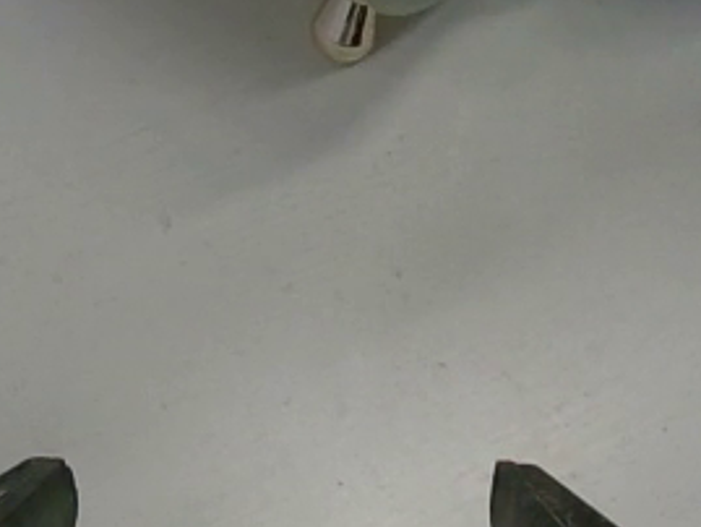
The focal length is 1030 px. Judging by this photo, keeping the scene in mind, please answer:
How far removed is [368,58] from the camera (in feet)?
1.394

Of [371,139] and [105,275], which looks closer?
[105,275]

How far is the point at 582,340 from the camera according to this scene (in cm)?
37.6

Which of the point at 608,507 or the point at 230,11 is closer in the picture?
the point at 608,507

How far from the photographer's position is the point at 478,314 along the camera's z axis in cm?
37.8

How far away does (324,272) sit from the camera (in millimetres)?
381

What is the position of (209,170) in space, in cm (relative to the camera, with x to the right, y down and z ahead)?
(-5.4, -3.5, 39.7)

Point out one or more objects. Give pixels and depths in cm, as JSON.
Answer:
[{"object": "white worktop", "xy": [282, 230], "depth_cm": 38.8}]

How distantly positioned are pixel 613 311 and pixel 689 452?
5.8 cm

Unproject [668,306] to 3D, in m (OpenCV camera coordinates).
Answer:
(0.118, 0.017, 0.385)

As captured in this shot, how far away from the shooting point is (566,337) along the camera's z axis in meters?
0.376

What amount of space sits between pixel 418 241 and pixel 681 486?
129 mm

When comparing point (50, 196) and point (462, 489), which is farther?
point (50, 196)

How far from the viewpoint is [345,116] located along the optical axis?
412mm

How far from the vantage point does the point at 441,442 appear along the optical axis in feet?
1.166

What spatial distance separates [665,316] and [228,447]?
0.168 meters

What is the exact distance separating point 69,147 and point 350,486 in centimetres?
17.0

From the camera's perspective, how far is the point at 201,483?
343mm
